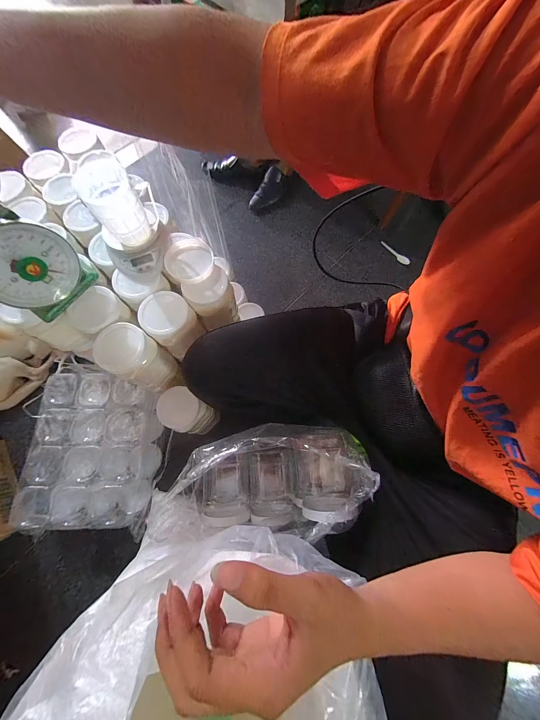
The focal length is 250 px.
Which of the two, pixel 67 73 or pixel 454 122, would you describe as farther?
pixel 67 73

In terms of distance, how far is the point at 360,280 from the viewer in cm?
103.7

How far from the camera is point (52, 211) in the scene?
570 millimetres

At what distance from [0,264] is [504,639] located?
2.467ft

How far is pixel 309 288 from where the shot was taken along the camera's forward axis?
3.145ft

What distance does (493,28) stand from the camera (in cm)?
12.7

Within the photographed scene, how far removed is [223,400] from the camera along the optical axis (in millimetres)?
427

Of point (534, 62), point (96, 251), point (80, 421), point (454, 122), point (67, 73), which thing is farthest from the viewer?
point (80, 421)

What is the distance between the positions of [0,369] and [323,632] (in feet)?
3.592

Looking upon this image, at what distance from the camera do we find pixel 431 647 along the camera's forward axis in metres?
0.212

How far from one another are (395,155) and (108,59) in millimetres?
231

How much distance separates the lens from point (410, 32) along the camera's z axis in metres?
0.148

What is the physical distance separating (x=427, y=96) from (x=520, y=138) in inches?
2.23

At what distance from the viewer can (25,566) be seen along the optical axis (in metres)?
0.776

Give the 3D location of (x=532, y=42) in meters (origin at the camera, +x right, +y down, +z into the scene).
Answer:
(0.125, -0.151, 0.122)

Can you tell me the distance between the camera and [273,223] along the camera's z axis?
1.050m

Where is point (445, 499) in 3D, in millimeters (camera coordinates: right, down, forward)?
(254, 202, 369)

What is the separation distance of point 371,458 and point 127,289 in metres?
0.534

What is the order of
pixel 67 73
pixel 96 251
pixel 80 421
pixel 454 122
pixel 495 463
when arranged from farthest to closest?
1. pixel 80 421
2. pixel 96 251
3. pixel 495 463
4. pixel 67 73
5. pixel 454 122

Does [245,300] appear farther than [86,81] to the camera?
Yes

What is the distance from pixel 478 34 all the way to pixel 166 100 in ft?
0.738

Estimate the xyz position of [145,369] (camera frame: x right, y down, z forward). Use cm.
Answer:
(-24.4, 1.8, 50.1)
